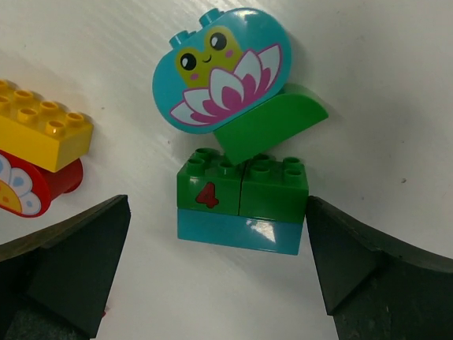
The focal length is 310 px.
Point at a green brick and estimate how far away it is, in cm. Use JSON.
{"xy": [274, 193], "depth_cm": 14.6}
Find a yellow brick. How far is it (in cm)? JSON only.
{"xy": [29, 128], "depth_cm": 15.4}
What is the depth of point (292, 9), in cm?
14.3
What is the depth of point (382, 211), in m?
0.175
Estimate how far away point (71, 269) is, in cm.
9.6
